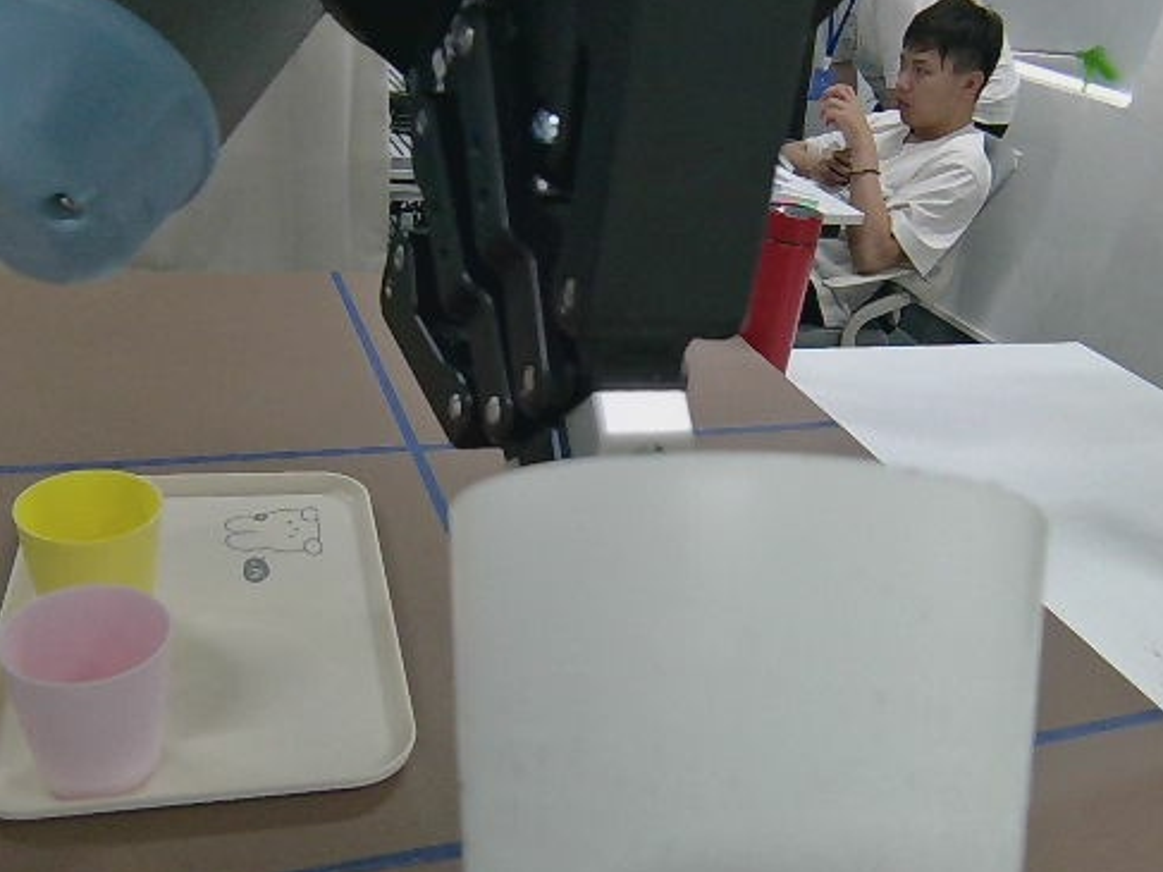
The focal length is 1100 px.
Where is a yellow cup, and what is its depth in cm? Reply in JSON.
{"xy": [84, 522], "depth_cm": 63.9}
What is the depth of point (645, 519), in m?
0.133
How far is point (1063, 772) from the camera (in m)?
0.645
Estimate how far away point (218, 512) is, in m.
0.769
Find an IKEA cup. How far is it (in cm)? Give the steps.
Location: (84, 651)
Edges: (83, 586), (83, 796)
Size in pixels = 796 - 586 = 210 px
Actual size ≈ 10.1 cm
Depth = focal length × actual size / size in pixels = 1100 × 10.1 / 210 = 52.9 cm
